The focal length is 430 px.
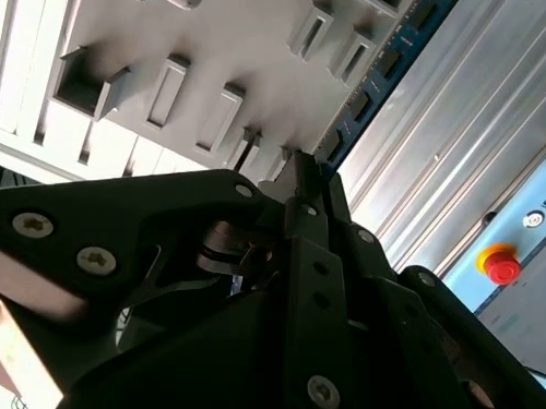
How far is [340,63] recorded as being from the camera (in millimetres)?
316

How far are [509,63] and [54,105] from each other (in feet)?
1.214

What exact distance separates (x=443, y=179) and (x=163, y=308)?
0.342 metres

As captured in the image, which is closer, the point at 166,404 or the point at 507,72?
the point at 166,404

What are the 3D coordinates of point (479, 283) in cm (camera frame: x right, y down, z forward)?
(19.7, 7.5, 40.5)

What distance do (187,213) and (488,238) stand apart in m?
0.354

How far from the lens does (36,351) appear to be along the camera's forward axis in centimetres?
6.9

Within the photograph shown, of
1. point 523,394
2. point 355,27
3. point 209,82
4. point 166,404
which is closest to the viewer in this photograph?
point 166,404

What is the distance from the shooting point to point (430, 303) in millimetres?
115

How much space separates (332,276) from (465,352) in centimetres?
4.0

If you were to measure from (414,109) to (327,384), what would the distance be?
12.86 inches

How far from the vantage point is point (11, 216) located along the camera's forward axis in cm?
7.6

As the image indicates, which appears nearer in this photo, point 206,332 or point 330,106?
point 206,332

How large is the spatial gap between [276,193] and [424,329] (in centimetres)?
6.5

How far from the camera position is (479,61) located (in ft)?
1.106

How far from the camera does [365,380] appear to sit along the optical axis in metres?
0.081

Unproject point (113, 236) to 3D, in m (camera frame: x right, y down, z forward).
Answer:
(-0.030, 0.006, 0.083)

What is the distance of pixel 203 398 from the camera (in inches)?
2.51

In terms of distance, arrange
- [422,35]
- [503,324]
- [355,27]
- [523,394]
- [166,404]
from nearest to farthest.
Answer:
[166,404] → [523,394] → [422,35] → [355,27] → [503,324]

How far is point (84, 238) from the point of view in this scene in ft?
0.260

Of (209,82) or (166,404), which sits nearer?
(166,404)

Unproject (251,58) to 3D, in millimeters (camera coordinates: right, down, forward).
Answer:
(-16, -112, 333)

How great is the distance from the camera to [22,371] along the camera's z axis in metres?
0.073
